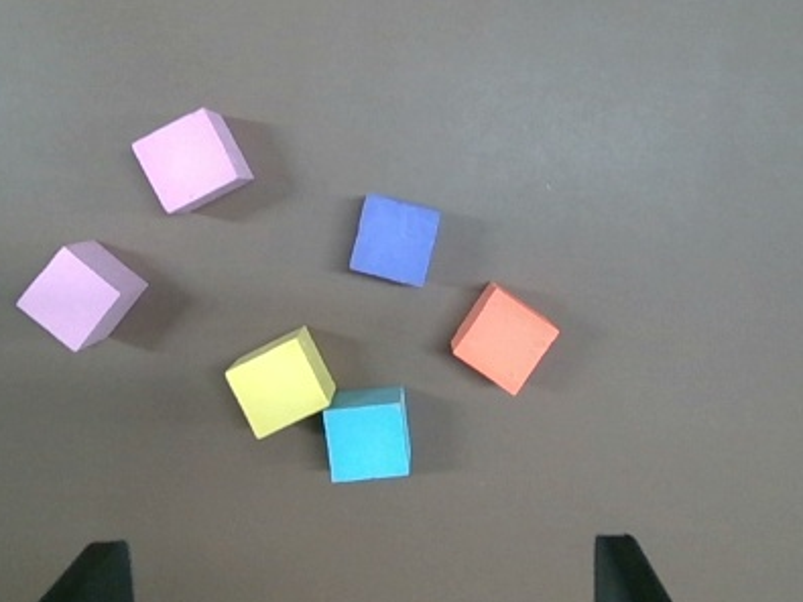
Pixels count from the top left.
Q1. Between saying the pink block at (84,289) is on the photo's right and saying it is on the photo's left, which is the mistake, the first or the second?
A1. the first

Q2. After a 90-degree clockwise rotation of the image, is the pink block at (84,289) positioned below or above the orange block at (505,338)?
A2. above

